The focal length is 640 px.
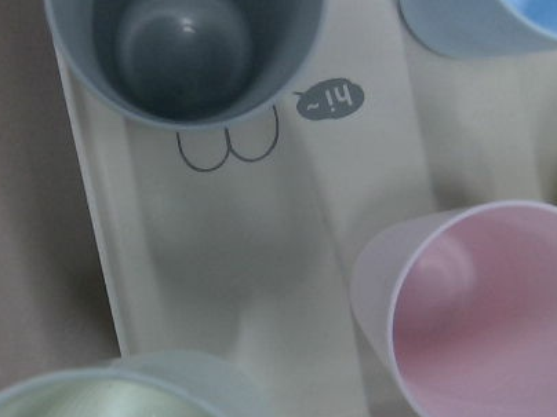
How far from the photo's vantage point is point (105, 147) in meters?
0.25

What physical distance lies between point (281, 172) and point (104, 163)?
0.07m

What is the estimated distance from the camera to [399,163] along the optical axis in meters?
0.27

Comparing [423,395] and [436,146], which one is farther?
[436,146]

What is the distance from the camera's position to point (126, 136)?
254 millimetres

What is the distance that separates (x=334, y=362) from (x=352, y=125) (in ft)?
0.33

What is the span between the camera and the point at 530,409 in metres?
0.20

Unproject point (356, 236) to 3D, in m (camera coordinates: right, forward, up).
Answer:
(0.033, 0.271, -0.012)

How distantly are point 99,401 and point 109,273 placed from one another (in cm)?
6.3

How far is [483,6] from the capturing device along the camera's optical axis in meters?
0.20

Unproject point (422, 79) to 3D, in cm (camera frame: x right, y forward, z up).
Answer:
(5.9, 27.3, 5.3)

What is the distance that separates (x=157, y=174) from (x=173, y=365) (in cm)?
10.5

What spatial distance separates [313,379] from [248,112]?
0.450ft

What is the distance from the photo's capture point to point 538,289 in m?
0.23

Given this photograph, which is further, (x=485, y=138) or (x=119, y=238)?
(x=485, y=138)

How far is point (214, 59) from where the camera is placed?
257mm

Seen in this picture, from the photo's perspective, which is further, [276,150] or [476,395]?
[276,150]

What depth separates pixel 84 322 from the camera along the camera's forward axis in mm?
254

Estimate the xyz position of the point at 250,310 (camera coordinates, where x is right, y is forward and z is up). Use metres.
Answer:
(-0.012, 0.264, -0.043)

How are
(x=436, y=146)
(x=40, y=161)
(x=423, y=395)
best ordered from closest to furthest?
(x=423, y=395)
(x=40, y=161)
(x=436, y=146)

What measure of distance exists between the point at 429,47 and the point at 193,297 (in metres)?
0.14

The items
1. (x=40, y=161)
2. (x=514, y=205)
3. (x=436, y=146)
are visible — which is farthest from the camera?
(x=436, y=146)

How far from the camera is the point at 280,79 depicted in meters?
0.19
